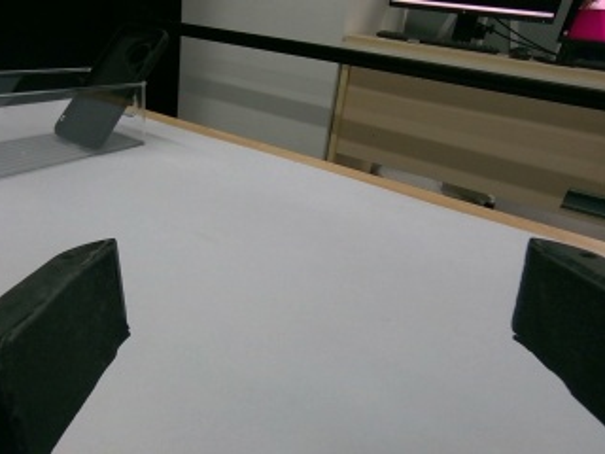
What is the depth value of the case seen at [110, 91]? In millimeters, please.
425
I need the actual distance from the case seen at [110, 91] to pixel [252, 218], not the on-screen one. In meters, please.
0.220
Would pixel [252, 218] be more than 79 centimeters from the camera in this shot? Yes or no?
No.
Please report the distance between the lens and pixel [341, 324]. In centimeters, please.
25.1
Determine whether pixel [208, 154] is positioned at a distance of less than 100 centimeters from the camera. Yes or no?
Yes.
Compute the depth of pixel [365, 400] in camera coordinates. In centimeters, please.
20.2
